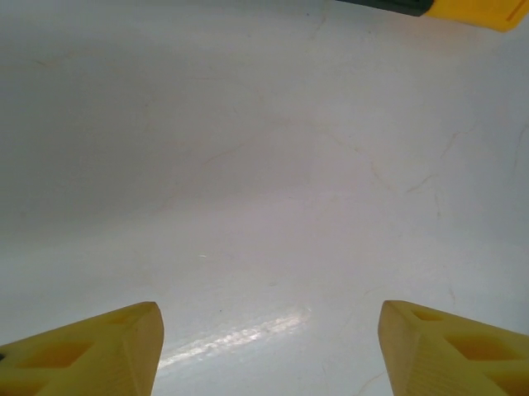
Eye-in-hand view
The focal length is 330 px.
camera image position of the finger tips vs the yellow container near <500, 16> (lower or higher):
lower
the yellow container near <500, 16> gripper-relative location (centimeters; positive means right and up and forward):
[20, 9, 24]
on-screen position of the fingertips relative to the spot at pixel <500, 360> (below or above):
above
